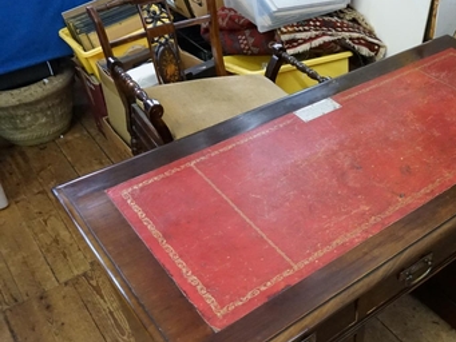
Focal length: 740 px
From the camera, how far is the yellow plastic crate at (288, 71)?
2.91 m
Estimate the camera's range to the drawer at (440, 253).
1.71 m
